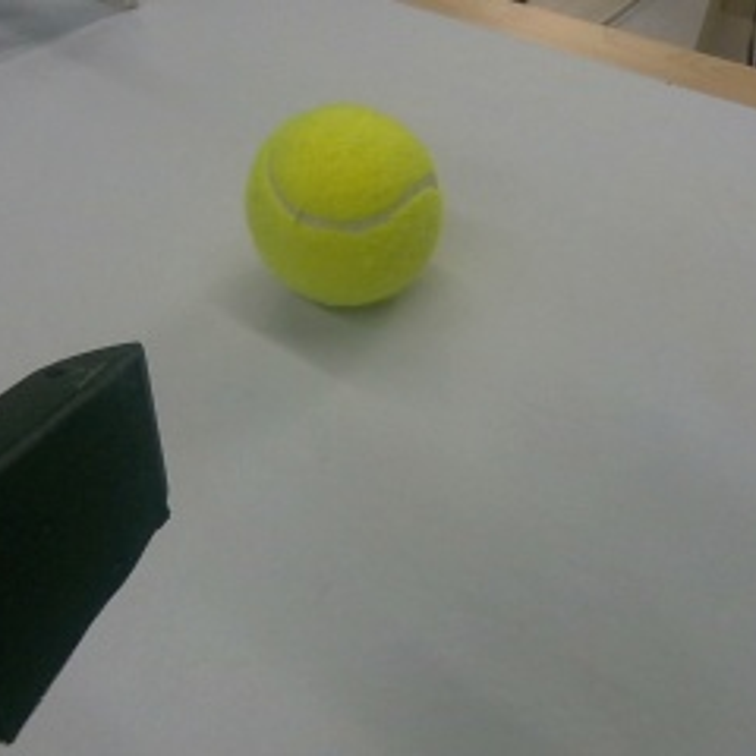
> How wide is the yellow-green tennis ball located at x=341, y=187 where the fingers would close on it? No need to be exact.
6 cm
